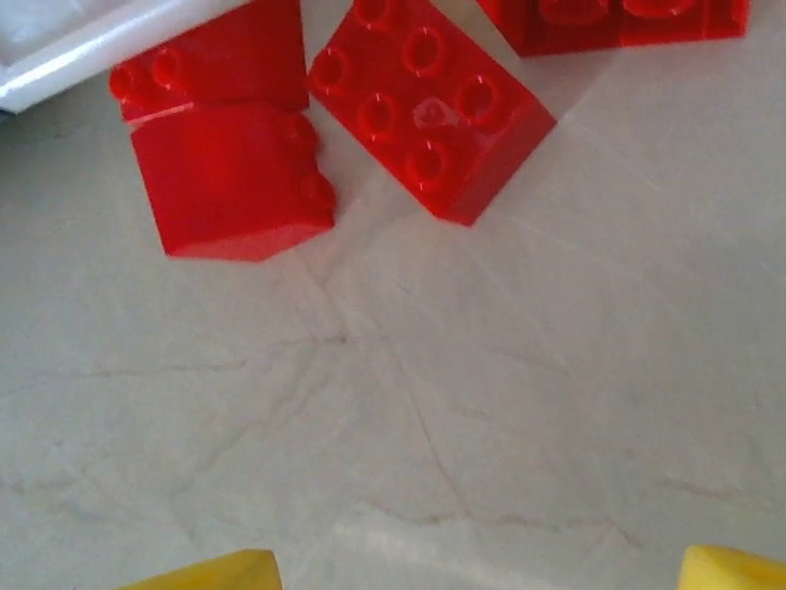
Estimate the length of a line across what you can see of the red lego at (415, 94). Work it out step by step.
True size: about 4.9 cm
Edges: (340, 27), (508, 177)
Size in pixels = sqrt((508 - 340)^2 + (177 - 27)^2) = 225 px
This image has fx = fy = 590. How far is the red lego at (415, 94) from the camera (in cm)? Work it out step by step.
Depth = focal length * true size / size in pixels = 590 * 4.9 / 225 = 12.8 cm
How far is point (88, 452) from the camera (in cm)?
20.4
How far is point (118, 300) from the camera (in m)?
0.191
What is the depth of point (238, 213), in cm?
13.9
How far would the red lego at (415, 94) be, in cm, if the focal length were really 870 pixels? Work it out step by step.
Depth = focal length * true size / size in pixels = 870 * 4.9 / 225 = 18.9 cm
